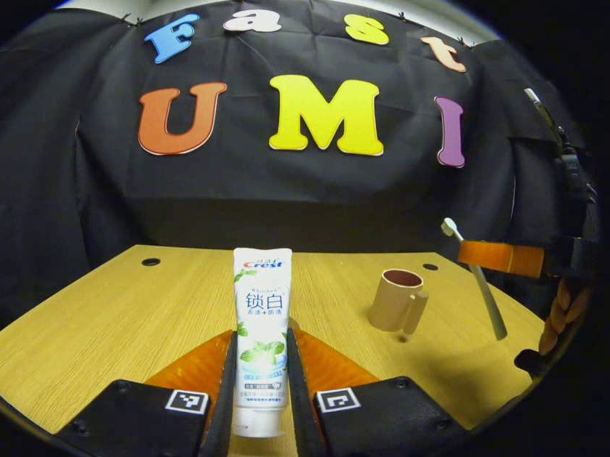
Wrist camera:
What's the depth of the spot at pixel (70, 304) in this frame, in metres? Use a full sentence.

The distance from the camera to the spot at pixel (70, 304) is 0.250 metres.

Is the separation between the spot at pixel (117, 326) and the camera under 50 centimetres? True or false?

true

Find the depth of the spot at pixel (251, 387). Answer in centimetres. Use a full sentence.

Looking through the camera, the spot at pixel (251, 387) is about 9.3 centimetres away.

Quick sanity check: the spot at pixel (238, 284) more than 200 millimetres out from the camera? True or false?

false

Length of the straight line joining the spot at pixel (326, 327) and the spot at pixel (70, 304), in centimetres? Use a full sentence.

The actual distance between the spot at pixel (326, 327) and the spot at pixel (70, 304) is close to 49.8 centimetres.

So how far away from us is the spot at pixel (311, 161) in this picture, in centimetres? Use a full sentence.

From the lens, the spot at pixel (311, 161) is about 64.1 centimetres away.

